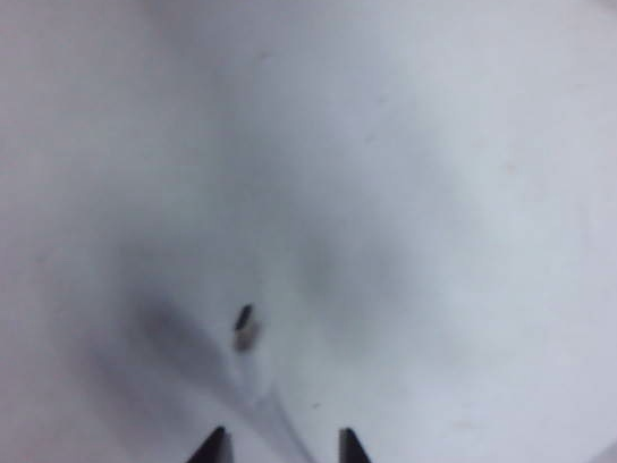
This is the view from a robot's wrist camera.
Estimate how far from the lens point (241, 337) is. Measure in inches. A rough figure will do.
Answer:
5
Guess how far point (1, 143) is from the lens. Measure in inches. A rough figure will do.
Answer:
5
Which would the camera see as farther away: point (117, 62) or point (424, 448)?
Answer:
point (424, 448)
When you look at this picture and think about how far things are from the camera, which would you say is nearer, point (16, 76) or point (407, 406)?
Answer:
point (16, 76)
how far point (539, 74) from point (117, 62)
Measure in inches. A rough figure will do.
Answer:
4
